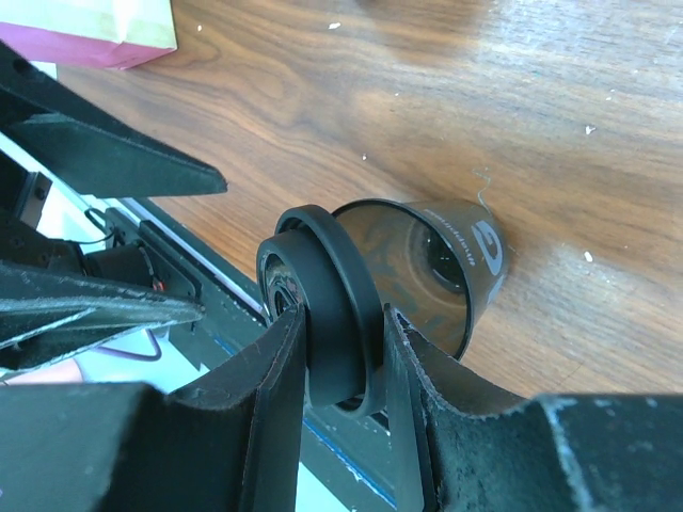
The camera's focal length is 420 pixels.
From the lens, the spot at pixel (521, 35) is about 0.21 m away.
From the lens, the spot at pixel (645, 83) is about 0.19 m away.
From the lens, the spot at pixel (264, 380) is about 0.08 m away.
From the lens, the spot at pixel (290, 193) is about 0.34 m away.
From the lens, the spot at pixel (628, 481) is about 0.03 m away.
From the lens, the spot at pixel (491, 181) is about 0.24 m away.
